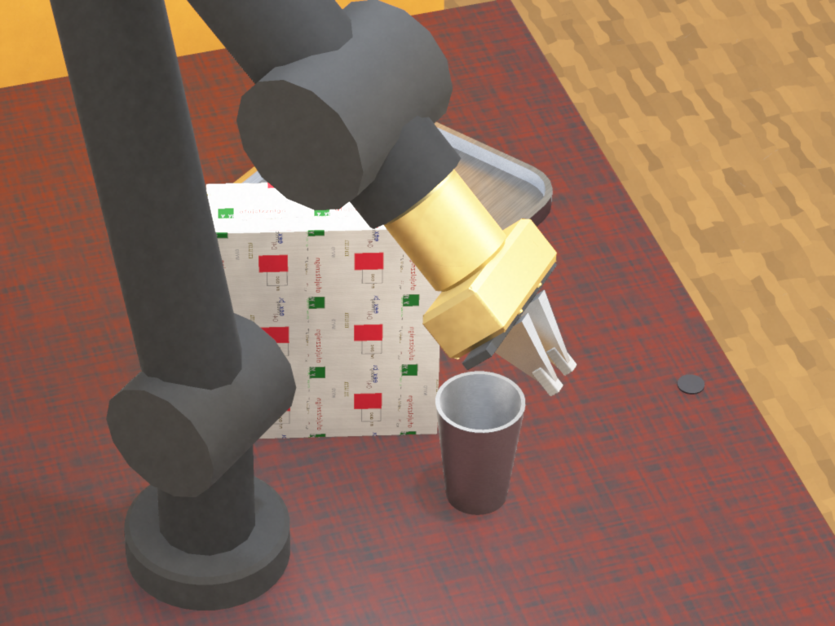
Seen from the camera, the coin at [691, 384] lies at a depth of 2.30 metres.
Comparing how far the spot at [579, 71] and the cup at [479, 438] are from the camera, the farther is the spot at [579, 71].
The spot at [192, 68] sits 2.60 metres from the camera.
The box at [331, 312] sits 2.16 metres from the camera.
